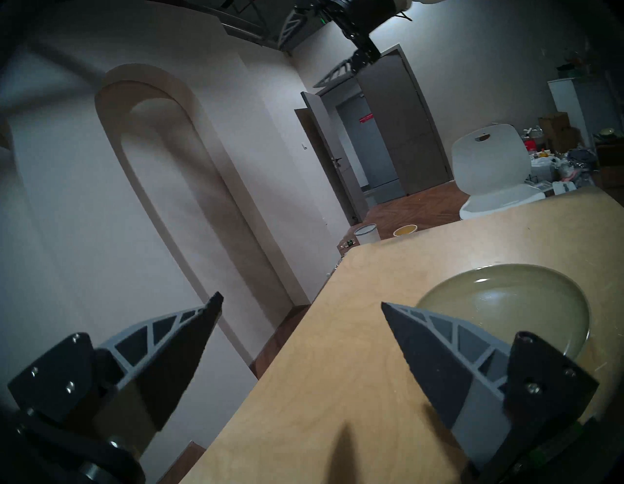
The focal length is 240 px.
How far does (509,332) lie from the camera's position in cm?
21.6

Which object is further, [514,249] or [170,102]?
[170,102]

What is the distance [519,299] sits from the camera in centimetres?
24.6

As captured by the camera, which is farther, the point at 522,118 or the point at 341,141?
the point at 341,141

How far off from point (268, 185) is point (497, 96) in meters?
3.23

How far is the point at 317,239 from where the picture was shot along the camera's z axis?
2.45 metres

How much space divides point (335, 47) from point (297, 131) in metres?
1.54

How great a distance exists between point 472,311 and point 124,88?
2.15 metres

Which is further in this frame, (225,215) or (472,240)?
(225,215)

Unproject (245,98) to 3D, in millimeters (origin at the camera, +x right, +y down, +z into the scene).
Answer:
(-569, -1339, 2118)

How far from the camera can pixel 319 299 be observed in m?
0.49

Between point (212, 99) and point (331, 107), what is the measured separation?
4.12 metres

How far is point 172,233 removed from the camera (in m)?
1.46

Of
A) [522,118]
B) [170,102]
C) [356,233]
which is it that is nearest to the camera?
[170,102]

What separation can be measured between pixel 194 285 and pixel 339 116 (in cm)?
521.4

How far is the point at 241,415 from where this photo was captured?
0.29m

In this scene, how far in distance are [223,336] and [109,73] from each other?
174.9cm

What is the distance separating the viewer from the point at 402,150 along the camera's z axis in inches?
134.70

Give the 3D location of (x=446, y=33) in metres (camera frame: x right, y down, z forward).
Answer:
(1.848, -2.724, 2.492)

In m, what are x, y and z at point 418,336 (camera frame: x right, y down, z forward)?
(0.043, 0.036, 0.085)

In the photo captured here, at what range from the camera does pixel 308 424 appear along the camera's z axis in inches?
9.42

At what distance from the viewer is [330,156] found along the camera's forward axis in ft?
10.94

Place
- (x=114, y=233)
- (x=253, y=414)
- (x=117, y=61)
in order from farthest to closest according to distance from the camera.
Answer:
(x=117, y=61), (x=114, y=233), (x=253, y=414)
